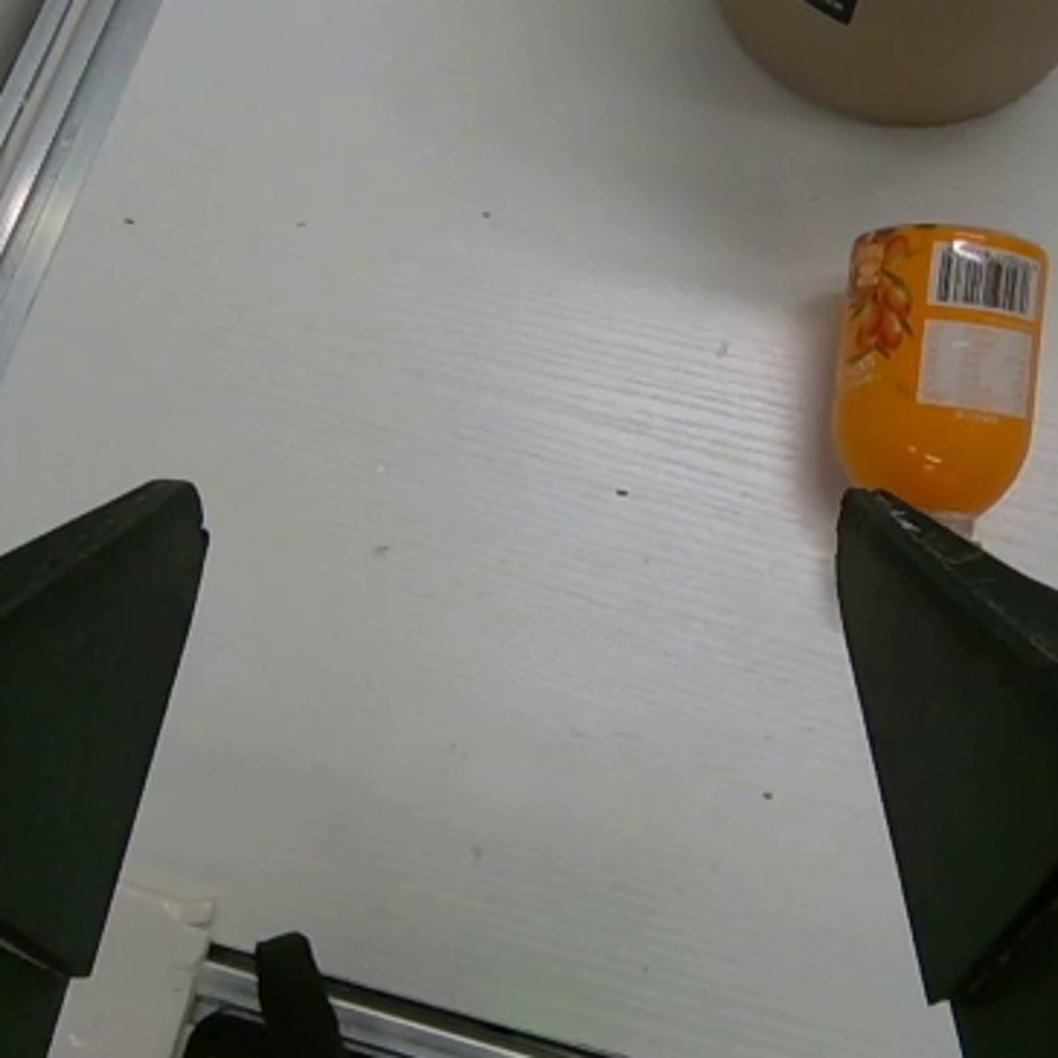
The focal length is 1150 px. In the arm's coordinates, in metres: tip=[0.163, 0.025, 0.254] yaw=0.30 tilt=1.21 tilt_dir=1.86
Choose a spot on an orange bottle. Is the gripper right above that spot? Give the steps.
Orange bottle: at (946, 300)
Where the gripper would land: (516, 671)
Offset right in the image ≈ 0.129 m
Offset up in the image ≈ 0.106 m
Image right, in the arm's axes = (cos(yaw), sin(yaw)) = (cos(0.30), sin(0.30)) = (0.955, 0.296)
Image up, in the arm's axes = (-sin(yaw), cos(yaw)) = (-0.296, 0.955)
Move = offset right × image right + offset up × image up = 0.129 × (0.955, 0.296) + 0.106 × (-0.296, 0.955) = (0.092, 0.139) m
New position = tip + move = (0.163, 0.025) + (0.092, 0.139) = (0.255, 0.164) m
Distance to move = √(0.092² + 0.139²) = 0.167 m
Lined up (within 0.02 m)? 0.167 ≥ 0.02, so no
